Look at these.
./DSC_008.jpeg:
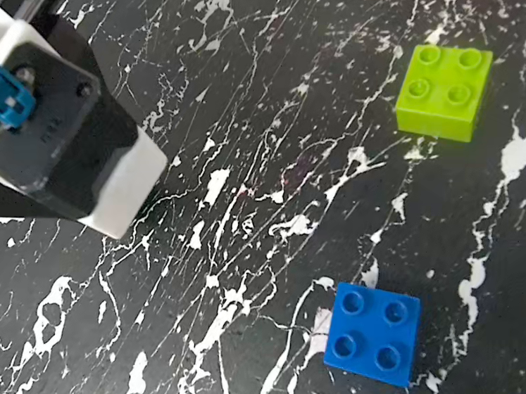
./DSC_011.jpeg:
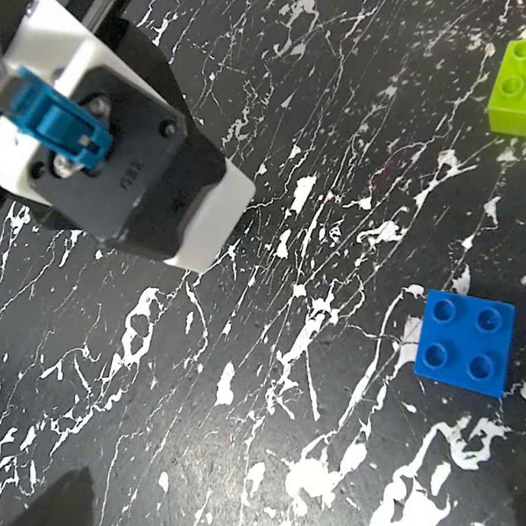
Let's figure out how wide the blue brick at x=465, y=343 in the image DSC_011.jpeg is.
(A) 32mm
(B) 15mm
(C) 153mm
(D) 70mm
A
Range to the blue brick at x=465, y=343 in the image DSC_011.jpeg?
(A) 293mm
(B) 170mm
B
